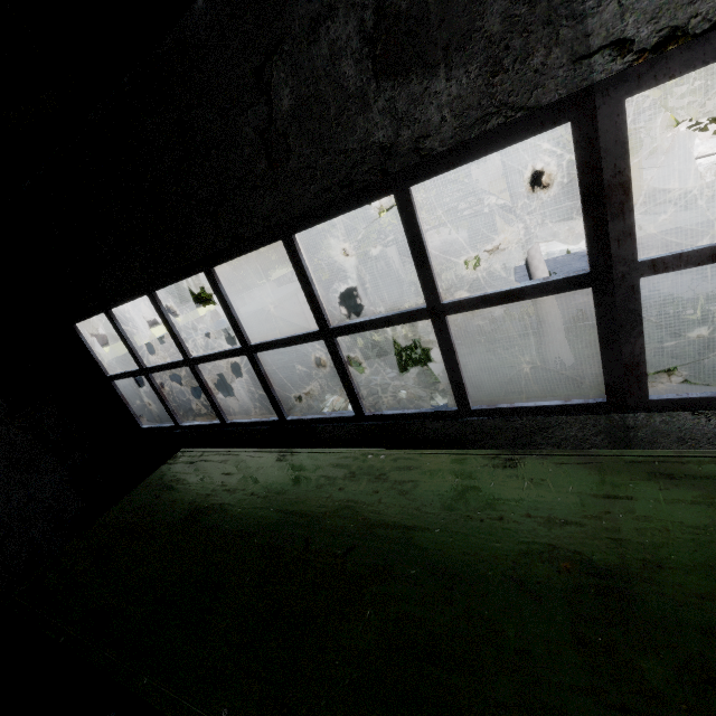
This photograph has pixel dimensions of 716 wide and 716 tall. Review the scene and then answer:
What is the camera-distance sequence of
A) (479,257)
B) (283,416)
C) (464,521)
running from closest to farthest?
(464,521), (283,416), (479,257)

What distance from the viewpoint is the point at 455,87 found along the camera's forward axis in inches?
99.4

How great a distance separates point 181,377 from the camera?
1312 centimetres

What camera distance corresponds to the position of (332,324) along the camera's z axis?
410 centimetres

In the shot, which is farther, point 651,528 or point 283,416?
point 283,416

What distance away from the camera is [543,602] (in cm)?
168

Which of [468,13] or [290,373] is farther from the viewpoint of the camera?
[290,373]

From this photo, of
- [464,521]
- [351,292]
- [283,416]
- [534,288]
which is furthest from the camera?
[351,292]

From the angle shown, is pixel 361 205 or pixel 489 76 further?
pixel 361 205

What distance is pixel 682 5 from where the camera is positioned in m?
1.95

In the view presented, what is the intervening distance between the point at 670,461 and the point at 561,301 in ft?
39.3

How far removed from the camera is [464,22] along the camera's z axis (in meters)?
2.35

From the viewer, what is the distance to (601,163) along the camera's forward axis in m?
2.43

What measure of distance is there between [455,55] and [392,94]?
1.61ft

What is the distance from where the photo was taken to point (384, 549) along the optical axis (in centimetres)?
224

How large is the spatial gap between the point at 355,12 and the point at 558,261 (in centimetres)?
1722

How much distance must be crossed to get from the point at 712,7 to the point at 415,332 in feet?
41.0

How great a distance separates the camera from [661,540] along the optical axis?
68.2 inches

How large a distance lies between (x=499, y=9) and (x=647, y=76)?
0.99 m

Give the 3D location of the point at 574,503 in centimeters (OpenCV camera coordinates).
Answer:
(125, 84, 207)

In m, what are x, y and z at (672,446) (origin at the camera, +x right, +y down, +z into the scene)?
(2.69, 0.76, 3.06)

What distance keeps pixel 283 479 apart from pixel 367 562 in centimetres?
134

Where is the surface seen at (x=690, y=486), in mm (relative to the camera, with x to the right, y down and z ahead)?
(1788, 688, 1923)
